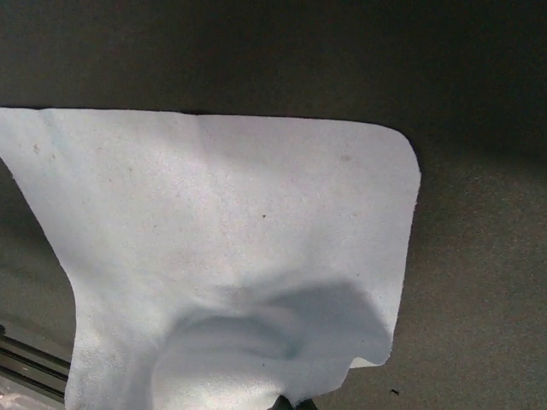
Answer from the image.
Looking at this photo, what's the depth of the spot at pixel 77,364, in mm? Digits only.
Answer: 188
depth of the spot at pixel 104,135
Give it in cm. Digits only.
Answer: 11.2
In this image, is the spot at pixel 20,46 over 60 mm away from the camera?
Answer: yep
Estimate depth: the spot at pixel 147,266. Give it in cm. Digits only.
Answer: 14.1
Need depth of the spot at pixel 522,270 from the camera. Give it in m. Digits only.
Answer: 0.088
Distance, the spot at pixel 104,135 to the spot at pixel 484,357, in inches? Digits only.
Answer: 5.2
